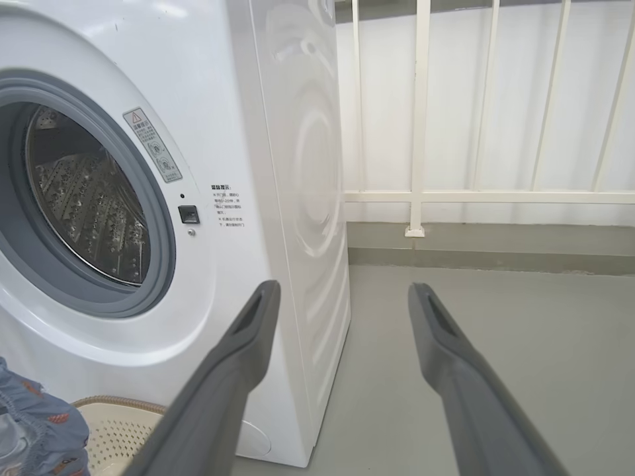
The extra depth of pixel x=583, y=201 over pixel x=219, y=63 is 67.1 centimetres.
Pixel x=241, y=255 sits 36.3 centimetres from the camera.
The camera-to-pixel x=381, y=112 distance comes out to 102.1 centimetres.
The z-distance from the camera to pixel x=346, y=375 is 68.8 centimetres.
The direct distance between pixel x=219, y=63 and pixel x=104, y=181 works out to 40.7 centimetres.
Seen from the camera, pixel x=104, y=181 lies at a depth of 57.1 centimetres.
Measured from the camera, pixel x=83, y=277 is 55.3 centimetres away.
